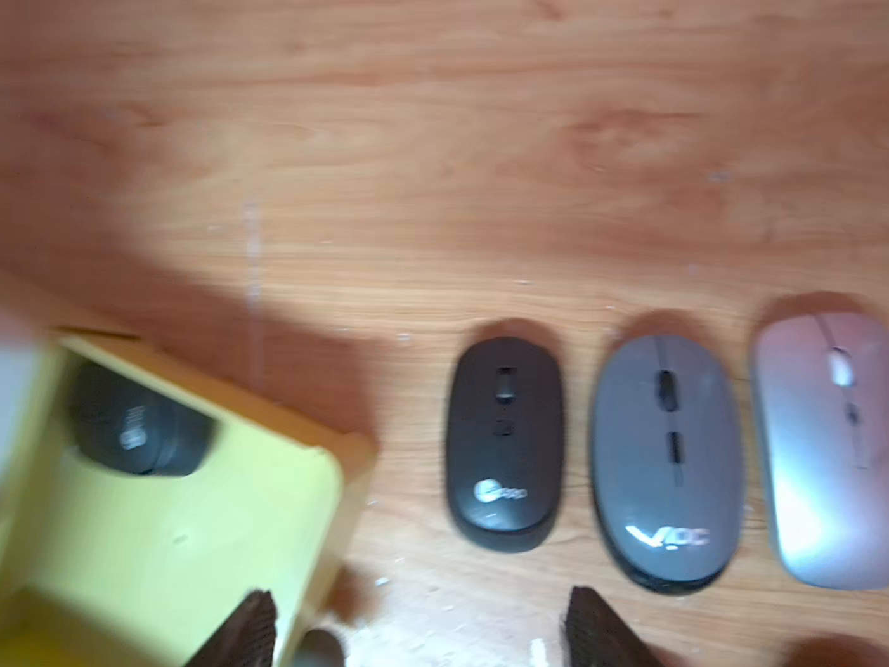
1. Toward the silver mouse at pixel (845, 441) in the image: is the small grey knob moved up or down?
up
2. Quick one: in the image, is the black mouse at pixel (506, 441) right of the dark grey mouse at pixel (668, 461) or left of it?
left
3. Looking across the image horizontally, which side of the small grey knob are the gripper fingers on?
right
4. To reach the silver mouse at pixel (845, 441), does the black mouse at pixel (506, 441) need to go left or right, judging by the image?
right
